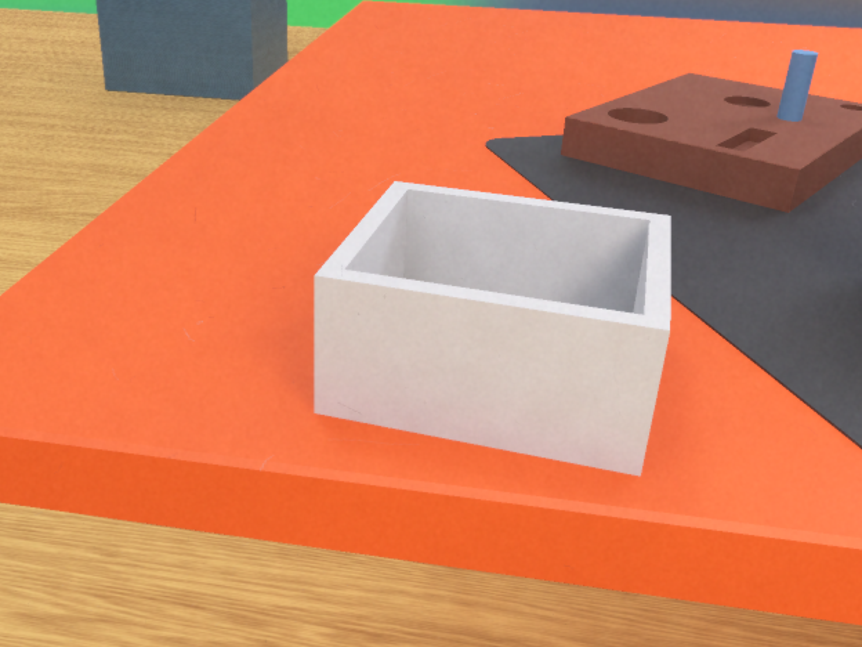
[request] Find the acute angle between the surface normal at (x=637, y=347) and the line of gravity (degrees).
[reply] 90
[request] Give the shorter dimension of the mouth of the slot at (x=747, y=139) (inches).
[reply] 0.6
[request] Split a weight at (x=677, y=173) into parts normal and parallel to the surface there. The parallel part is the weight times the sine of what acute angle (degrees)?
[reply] 90
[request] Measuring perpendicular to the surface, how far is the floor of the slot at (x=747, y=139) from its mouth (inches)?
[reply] 0.3
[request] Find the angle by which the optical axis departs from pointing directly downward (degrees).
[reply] 62
